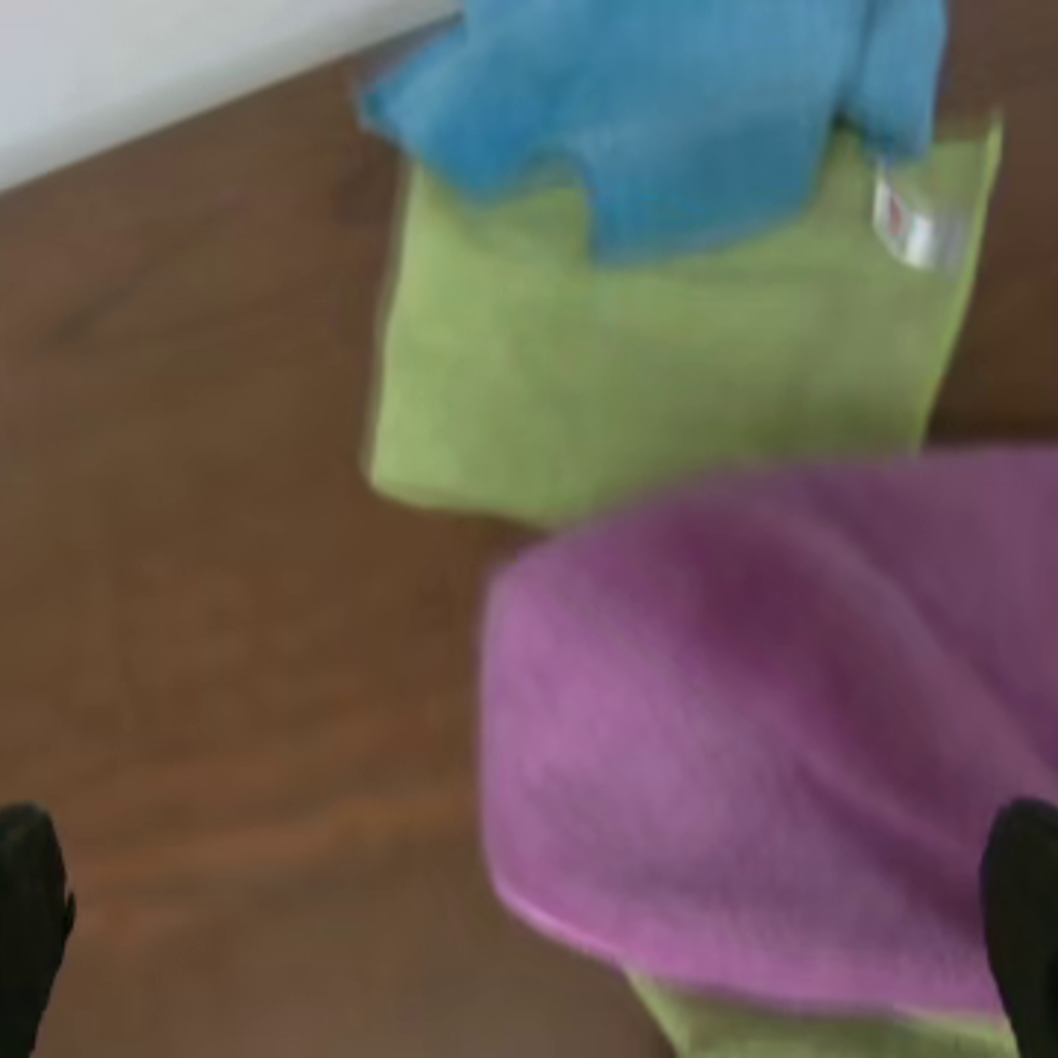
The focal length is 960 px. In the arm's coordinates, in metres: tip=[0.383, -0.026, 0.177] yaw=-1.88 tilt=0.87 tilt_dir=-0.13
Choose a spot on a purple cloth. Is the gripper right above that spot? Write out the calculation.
Purple cloth: at (833, 650)
Where the gripper would land: (635, 923)
Gap right in the image ≈ 0.053 m
Gap up in the image ≈ 0.065 m
Image right, in the arm's axes = (cos(yaw), sin(yaw)) = (cos(-1.88), sin(-1.88)) = (-0.304, -0.953)
Image up, in the arm's axes = (-sin(yaw), cos(yaw)) = (0.953, -0.304)
Move = gap right × image right + gap up × image up = 0.053 × (-0.304, -0.953) + 0.065 × (0.953, -0.304) = (0.046, -0.070) m
Goal = tip + move = (0.383, -0.026) + (0.046, -0.070) = (0.429, -0.096) m
Distance to move = √(0.046² + (-0.070)²) = 0.084 m
Lined up (within 0.02 m)? 0.084 ≥ 0.02, so no
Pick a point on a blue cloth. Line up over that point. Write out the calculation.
Blue cloth: at (671, 98)
Where the gripper would land: (635, 923)
Gap right in the image ≈ 0.024 m
Gap up in the image ≈ 0.253 m
Image right, in the arm's axes = (cos(yaw), sin(yaw)) = (cos(-1.88), sin(-1.88)) = (-0.304, -0.953)
Image up, in the arm's axes = (-sin(yaw), cos(yaw)) = (0.953, -0.304)
Move = gap right × image right + gap up × image up = 0.024 × (-0.304, -0.953) + 0.253 × (0.953, -0.304) = (0.234, -0.100) m
Goal = tip + move = (0.383, -0.026) + (0.234, -0.100) = (0.617, -0.126) m
Distance to move = √(0.234² + (-0.100)²) = 0.254 m
Lined up before moving (within 0.02 m)? 0.254 ≥ 0.02, so no
